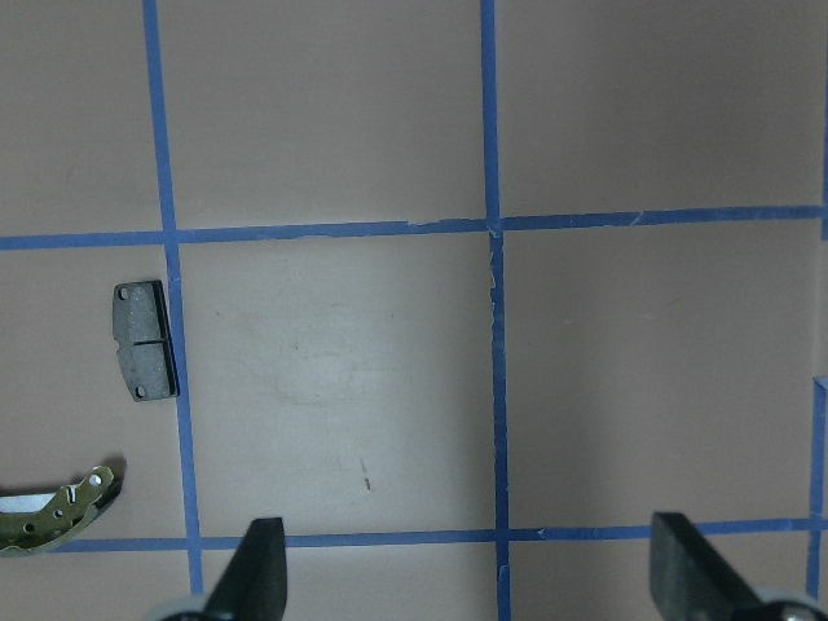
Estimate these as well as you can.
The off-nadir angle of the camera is 6°.
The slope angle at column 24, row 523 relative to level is 27°.
